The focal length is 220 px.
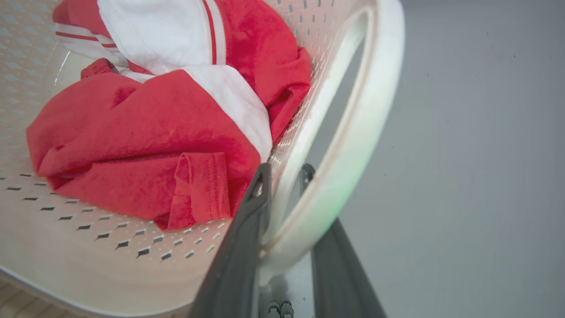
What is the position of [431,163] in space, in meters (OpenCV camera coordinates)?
(0.221, 0.012, 0.315)

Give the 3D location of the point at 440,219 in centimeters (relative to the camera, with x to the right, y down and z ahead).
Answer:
(23.7, 9.6, 31.6)

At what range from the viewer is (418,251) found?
0.318m

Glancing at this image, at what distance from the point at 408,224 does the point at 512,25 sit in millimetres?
604

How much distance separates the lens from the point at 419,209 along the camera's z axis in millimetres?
316

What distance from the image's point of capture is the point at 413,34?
0.465 m

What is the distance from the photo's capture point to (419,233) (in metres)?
0.317

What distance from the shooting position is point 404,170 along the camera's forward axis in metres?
0.315

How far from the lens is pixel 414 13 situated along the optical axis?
1.578ft

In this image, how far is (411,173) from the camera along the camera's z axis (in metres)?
0.315

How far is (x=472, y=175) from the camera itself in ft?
1.034

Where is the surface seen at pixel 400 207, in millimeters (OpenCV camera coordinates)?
(175, 77, 316)

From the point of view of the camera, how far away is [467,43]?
48.2cm
